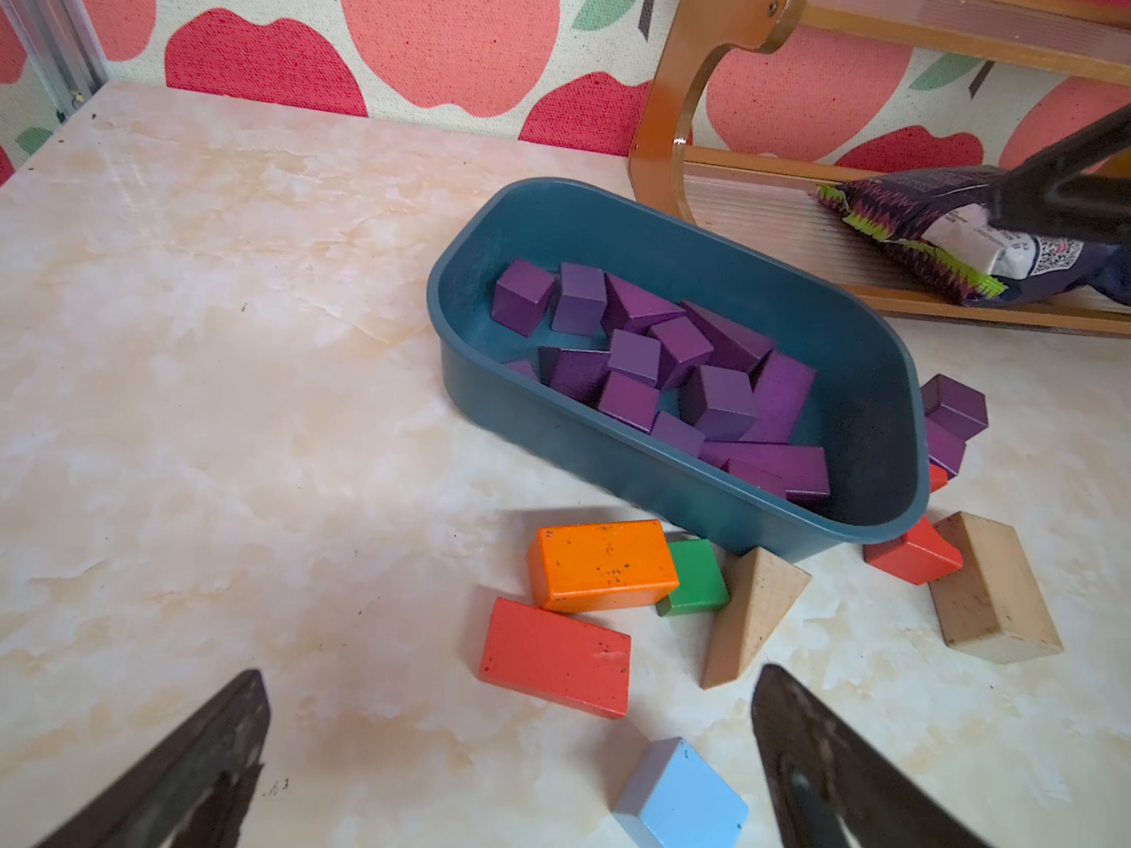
Which way, left or right in the image, would the red block located at (x=563, y=660) be shoved if the tan block located at (x=990, y=600) were pushed straight into it?
a: right
b: left

b

To find the tan block located at (x=990, y=600) in a copy of this photo rotated 180 degrees, should you look on the right or left?
a: left
b: right

a

